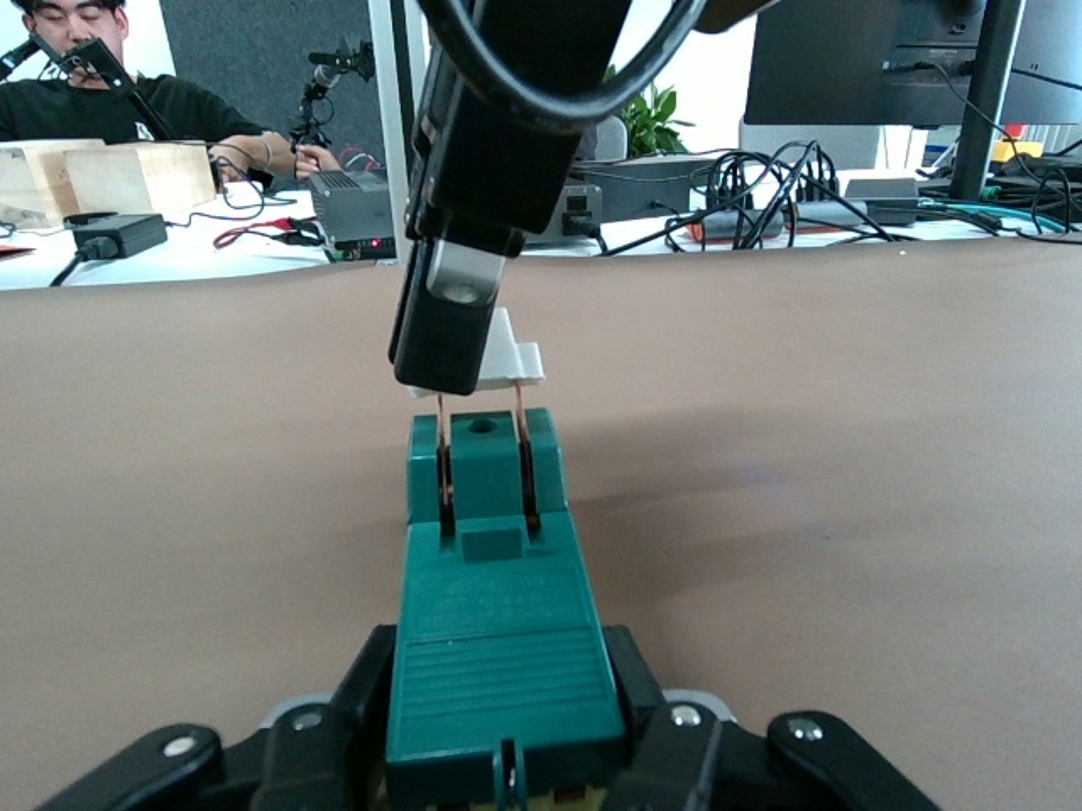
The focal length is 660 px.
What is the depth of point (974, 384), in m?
0.317
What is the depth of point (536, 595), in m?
0.142
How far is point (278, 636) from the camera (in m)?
0.174
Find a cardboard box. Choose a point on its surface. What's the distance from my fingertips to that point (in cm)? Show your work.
Where the fingertips would meet: pixel (505, 660), depth ≈ 16.4 cm
Cardboard box: pixel (125, 178), depth ≈ 85.8 cm
Ahead = object depth − fingertip depth = 85.8 − 16.4 = 69.4 cm
Right of the fingertips ≈ -54.5 cm
Down from the fingertips ≈ -37.2 cm
Total distance = √(ahead² + right² + down²) = √(69.4² + (-54.5)² + (-37.2)²) = 95.8 cm
